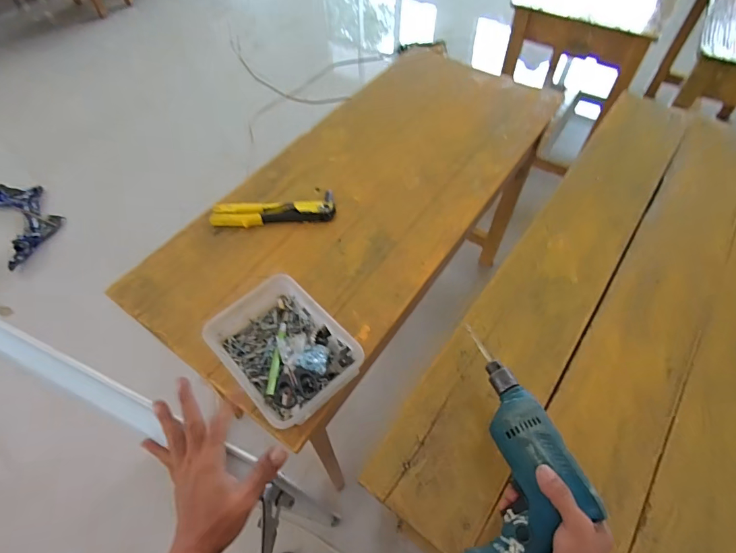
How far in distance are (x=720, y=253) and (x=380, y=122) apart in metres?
0.77

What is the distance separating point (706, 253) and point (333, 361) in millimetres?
728

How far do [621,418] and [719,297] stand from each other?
1.032ft

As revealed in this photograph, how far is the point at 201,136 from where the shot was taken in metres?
2.09

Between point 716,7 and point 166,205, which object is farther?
point 166,205

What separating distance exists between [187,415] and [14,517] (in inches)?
56.65

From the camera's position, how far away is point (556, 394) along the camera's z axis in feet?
2.11

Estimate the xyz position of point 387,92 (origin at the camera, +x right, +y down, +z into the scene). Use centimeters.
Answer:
(5.3, -48.8, 111.0)

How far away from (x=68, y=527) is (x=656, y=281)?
190.0 cm

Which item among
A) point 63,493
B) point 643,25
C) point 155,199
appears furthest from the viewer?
point 155,199

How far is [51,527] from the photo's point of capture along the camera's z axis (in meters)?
1.41

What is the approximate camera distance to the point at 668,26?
2.04m

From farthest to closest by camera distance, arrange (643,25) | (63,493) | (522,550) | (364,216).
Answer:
(63,493) → (643,25) → (364,216) → (522,550)

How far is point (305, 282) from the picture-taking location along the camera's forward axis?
0.78m

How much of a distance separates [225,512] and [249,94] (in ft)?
7.56

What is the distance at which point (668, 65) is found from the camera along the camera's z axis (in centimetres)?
214.8

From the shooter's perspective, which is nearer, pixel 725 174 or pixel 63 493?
pixel 725 174

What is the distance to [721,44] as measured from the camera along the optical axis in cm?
132.0

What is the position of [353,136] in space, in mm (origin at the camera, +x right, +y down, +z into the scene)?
(-36, -346, 1037)

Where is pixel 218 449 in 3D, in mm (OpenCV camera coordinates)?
(-162, 188, 456)

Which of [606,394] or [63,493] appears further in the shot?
[63,493]

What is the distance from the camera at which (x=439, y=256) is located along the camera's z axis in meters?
0.81

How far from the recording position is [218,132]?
2.12 m
